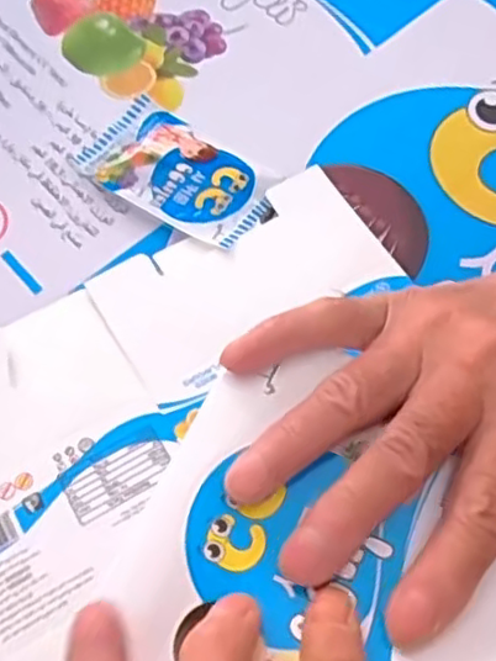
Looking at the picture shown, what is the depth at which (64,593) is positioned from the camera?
307mm

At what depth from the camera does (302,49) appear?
45.7 centimetres

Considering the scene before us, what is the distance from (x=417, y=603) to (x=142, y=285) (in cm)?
20.6

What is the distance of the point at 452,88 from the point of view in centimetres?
44.9

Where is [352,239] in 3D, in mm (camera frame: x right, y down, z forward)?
(53, -46, 387)

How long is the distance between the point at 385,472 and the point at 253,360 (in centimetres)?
6.1

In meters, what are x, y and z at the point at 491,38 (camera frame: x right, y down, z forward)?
(0.149, -0.178, 0.459)

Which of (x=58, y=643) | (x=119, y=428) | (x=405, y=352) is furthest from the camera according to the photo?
(x=119, y=428)

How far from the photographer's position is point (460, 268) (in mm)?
404

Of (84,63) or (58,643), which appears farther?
(84,63)

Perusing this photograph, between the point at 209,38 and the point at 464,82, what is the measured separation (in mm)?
156

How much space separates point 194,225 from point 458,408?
0.627 feet

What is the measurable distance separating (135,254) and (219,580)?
0.190 metres

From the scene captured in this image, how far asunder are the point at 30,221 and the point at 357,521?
25.2 cm

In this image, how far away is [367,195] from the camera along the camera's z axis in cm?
41.7

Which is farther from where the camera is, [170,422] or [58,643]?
[170,422]

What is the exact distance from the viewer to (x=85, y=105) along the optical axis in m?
0.436

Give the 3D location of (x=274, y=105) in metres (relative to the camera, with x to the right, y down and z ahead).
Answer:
(0.015, -0.129, 0.433)

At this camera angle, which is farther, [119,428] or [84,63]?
[84,63]

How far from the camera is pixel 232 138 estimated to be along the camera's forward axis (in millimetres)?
429

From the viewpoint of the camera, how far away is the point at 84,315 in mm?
368

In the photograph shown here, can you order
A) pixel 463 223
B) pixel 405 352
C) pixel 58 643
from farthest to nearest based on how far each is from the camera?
pixel 463 223 → pixel 58 643 → pixel 405 352

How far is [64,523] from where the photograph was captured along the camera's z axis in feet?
1.052
